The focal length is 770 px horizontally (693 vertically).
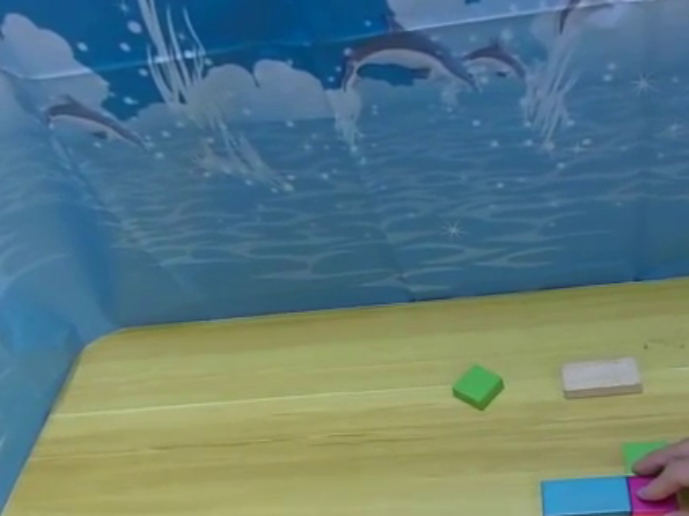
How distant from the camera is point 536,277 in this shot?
0.660 m

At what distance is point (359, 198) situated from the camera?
1.932 ft

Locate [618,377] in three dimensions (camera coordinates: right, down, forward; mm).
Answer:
(211, 102, 570)

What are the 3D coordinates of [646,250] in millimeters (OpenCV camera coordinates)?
(251, -8, 618)

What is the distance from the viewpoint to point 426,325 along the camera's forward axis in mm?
686

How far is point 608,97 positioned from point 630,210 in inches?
5.20

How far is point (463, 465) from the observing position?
55.7 cm

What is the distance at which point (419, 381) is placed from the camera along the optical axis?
63.6 cm

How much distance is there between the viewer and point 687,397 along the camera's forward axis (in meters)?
0.545

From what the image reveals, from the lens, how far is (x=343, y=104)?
516 mm

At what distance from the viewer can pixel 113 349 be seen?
30.38 inches

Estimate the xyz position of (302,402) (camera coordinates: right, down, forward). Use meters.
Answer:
(-0.034, 0.136, 0.659)

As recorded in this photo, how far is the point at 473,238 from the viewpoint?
0.613 m
